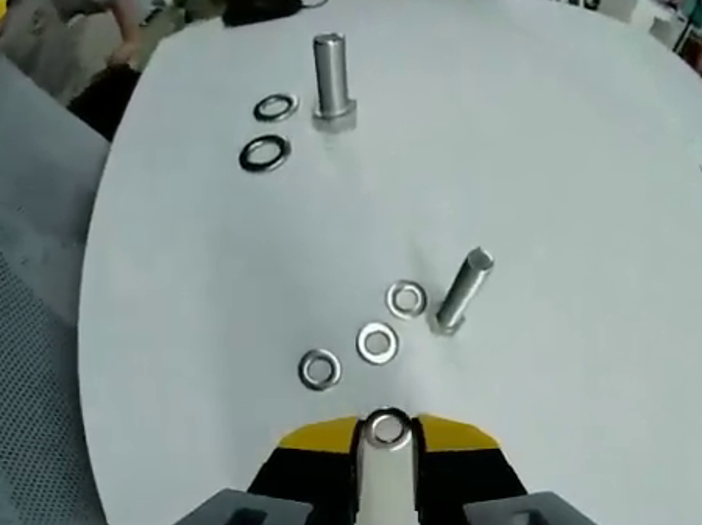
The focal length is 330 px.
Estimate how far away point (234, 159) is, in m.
0.197
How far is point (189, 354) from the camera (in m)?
0.142
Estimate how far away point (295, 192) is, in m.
0.184
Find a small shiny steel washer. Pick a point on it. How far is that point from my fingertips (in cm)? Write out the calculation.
Where the fingertips would meet: pixel (405, 406), depth ≈ 12.8 cm
Small shiny steel washer: pixel (378, 359), depth ≈ 14.4 cm
Ahead = object depth - fingertip depth = 14.4 - 12.8 = 1.6 cm
Right of the fingertips ≈ -1.1 cm
Down from the fingertips ≈ -1.7 cm
Distance = √(ahead² + right² + down²) = √(1.6² + (-1.1)² + (-1.7)²) = 2.6 cm
